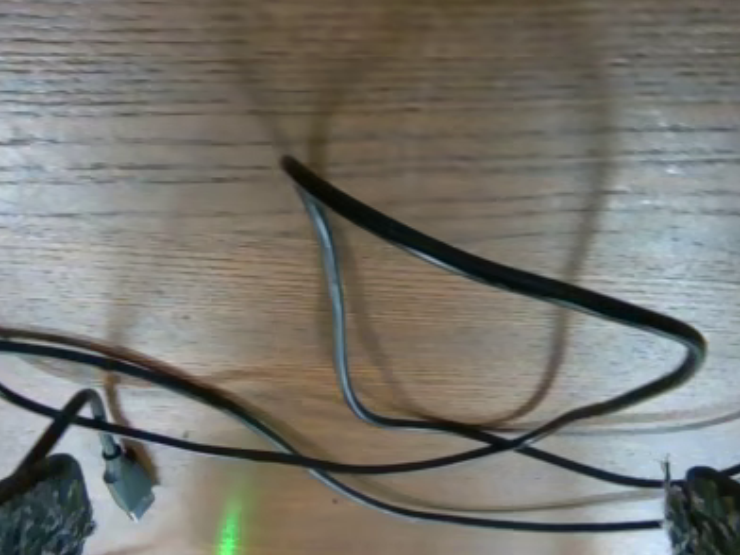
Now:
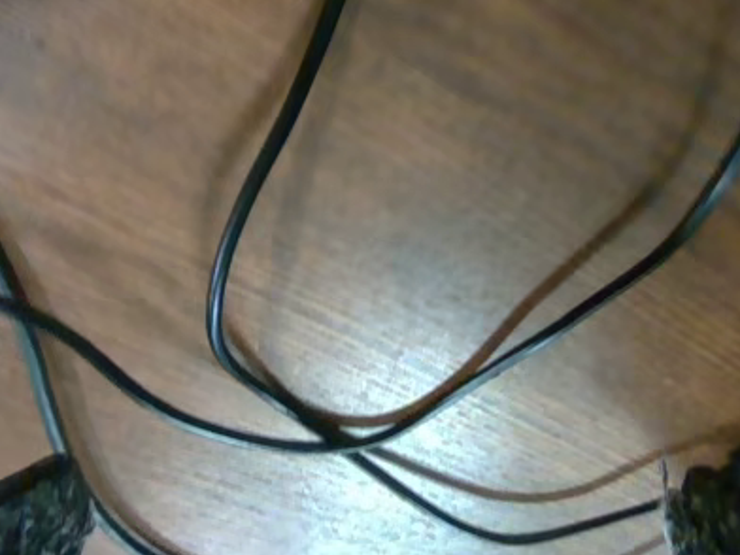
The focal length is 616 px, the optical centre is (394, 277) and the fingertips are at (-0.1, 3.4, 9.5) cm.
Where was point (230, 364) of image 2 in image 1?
[381, 422]
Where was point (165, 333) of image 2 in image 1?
[344, 415]
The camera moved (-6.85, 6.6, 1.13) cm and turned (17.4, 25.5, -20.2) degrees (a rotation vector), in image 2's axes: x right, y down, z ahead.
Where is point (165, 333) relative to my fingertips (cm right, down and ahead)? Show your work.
In image 1: (344, 415)
Lens distortion: small
Without the rotation = (344, 415) rotated by (-17.4, -25.5, 20.2) degrees = (-94, 586)
Shift in x = -94 - 165 = -259 px
Pixels from centre = -94 - 394 = -488 px
Depth = (focal length × move right - pixels from centre × move ahead) / shift = (616 × (-6.85) - (-488) × 1.13) / (-259) = (-4219.6 - (-551.44)) / (-259) = -3668.16 / (-259) = 14.2 cm
Right of the camera = (x - centre x) × depth / focal length = (165 - 394) × 14.2 / 616 = -5.3 cm
Down from the camera = (y - centre y) × depth / focal length = (333 - 277) × 14.2 / 616 = 1.3 cm
From the fingertips = (right, down, depth) - fingertips = (-5.3, 1.3, 14.2) - (-0.1, 3.4, 9.5) = (-5.2, -2.1, 4.7) cm
If I closed now, would that point be between the fingertips? no
